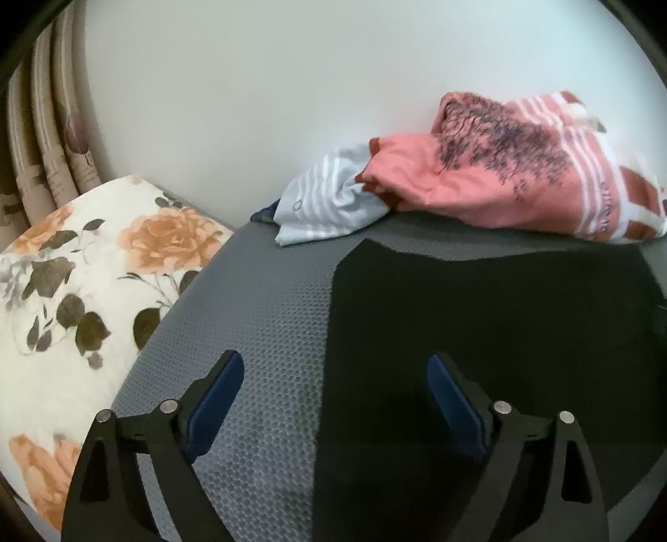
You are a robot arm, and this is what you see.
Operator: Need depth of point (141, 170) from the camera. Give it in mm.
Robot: Around 444 mm.
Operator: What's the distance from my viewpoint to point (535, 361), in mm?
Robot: Somewhere near 106 mm.
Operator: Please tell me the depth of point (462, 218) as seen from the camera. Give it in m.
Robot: Its depth is about 0.264 m.
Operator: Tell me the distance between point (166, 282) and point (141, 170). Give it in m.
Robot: approx 0.393 m
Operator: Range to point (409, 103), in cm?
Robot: Maybe 31.7 cm.
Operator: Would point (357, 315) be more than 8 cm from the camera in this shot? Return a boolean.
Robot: true
